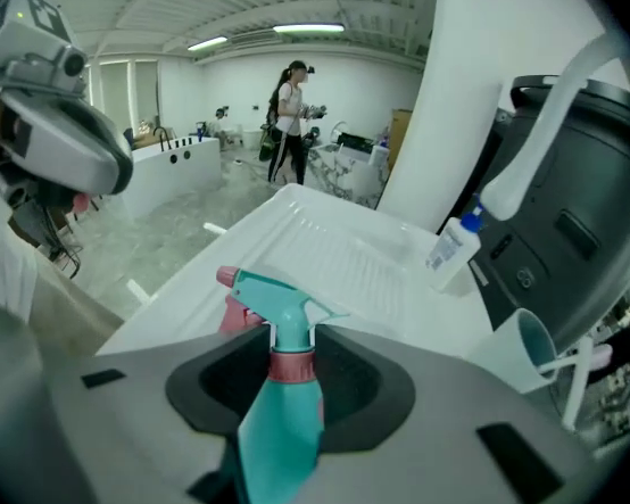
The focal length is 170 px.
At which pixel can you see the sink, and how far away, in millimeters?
(331, 240), 356 millimeters

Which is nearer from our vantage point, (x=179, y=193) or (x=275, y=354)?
(x=275, y=354)

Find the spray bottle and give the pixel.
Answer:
(278,412)

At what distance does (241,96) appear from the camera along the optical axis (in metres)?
3.653

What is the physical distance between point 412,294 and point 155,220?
222.1 centimetres

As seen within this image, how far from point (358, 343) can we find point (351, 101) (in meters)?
4.595

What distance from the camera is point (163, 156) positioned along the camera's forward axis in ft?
4.387

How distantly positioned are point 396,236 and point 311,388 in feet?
1.200

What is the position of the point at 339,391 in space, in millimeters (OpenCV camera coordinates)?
(15, 79, 83)

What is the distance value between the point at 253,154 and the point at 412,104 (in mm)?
3784

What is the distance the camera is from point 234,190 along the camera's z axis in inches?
83.71

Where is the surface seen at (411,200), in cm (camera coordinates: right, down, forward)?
(37.3, -19.3, 61.0)

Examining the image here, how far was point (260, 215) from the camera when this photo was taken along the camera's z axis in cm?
32.9

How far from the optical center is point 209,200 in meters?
1.840

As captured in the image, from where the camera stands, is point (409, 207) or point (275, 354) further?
point (409, 207)

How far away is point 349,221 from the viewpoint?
15.46 inches

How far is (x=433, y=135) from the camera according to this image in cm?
44.7

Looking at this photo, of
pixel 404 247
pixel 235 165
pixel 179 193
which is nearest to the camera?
pixel 404 247

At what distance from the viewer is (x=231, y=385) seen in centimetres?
6.8
